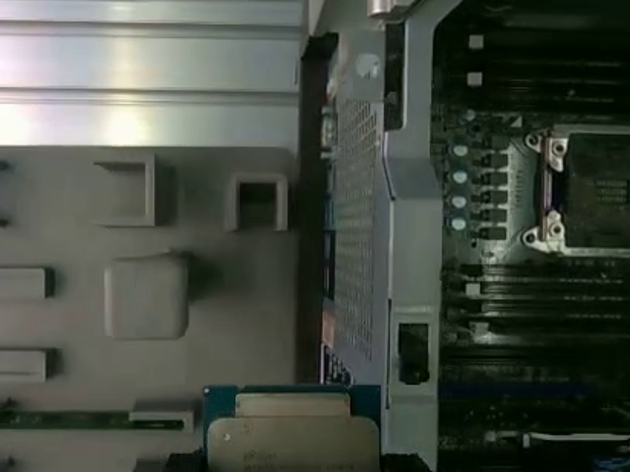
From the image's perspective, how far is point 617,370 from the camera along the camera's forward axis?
368mm

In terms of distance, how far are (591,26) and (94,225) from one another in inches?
12.07

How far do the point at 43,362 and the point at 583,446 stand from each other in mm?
282

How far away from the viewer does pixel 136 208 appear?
0.343 meters

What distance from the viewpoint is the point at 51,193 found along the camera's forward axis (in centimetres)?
33.7

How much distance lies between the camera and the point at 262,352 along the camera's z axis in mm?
353

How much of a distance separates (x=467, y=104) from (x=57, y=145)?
237mm

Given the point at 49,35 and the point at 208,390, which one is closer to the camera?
the point at 208,390

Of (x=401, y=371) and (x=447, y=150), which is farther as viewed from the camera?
(x=447, y=150)

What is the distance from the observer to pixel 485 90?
1.164 feet

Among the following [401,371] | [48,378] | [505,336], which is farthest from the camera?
[505,336]

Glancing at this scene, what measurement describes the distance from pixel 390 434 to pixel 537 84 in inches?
9.63

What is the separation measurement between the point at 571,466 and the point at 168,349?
24.4cm

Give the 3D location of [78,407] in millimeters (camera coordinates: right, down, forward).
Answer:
(-138, 100, 340)

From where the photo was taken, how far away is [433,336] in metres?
0.199

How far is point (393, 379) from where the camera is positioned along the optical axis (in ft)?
0.649

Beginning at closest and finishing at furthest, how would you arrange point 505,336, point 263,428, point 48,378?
point 263,428 → point 48,378 → point 505,336

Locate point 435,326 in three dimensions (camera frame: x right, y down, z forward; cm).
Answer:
(3.8, 2.9, 19.9)

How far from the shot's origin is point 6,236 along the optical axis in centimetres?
33.4

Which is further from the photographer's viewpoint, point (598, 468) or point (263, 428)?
point (598, 468)

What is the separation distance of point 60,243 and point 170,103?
0.342ft

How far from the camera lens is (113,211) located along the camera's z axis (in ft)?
1.120

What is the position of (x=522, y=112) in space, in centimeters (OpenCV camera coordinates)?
(11.8, -7.1, 35.9)
